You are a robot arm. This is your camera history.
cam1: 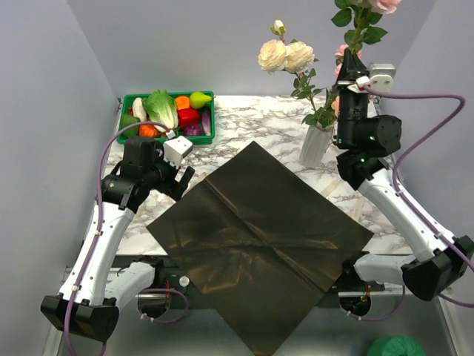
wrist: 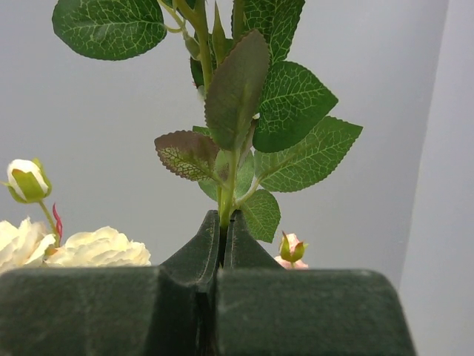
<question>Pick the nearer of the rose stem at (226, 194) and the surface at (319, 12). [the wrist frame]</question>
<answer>rose stem at (226, 194)</answer>
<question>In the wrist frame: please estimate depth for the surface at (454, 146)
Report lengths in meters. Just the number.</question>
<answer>0.510</answer>
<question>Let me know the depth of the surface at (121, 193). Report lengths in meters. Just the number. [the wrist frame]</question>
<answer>0.569</answer>
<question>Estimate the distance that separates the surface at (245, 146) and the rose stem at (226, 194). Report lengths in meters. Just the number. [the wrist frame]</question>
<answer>0.022</answer>
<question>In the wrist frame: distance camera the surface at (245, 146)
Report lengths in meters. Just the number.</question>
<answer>0.111</answer>
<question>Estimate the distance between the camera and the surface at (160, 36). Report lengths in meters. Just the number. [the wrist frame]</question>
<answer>0.110</answer>
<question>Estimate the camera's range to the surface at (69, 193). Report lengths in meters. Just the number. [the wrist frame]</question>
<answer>0.561</answer>
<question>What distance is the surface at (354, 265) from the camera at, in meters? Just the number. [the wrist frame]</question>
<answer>0.635</answer>
